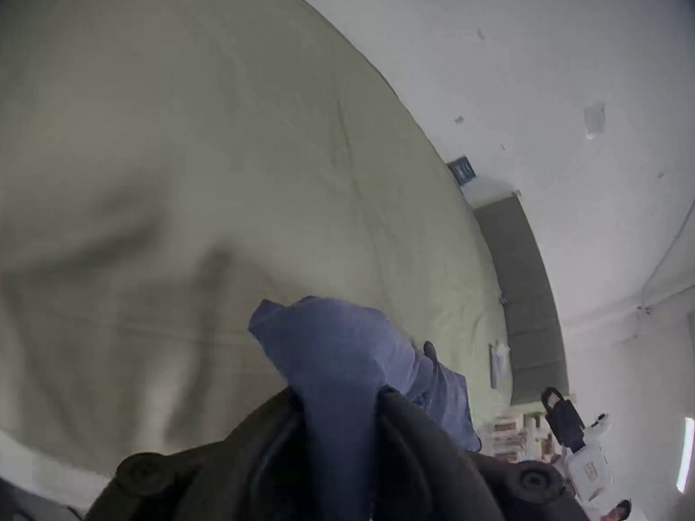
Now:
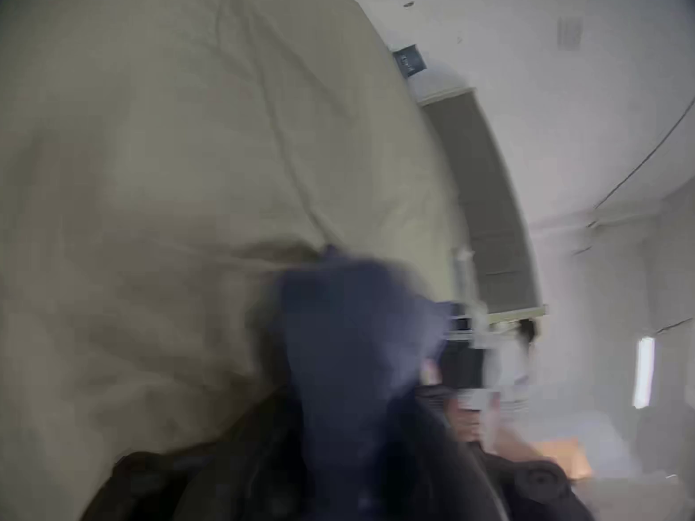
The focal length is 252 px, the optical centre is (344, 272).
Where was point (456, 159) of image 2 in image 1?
[500, 262]
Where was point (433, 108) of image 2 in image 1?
[482, 212]
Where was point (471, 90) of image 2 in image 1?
[515, 194]
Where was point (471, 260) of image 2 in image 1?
[508, 355]
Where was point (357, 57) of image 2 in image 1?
[421, 199]
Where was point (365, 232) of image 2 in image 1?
[418, 329]
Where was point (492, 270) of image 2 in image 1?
[527, 362]
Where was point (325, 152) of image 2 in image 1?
[401, 286]
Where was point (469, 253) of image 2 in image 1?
[506, 348]
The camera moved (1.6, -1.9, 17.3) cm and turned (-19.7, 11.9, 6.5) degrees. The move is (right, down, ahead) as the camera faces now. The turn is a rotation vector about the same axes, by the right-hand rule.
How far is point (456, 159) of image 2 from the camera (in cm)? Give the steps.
Same point in image 1: (500, 262)
Lens distortion: too large to triangulate
Depth by eye: about 101.8 cm
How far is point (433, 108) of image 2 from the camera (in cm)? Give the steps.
Same point in image 1: (482, 212)
Lens distortion: too large to triangulate
Depth by eye: about 108.7 cm
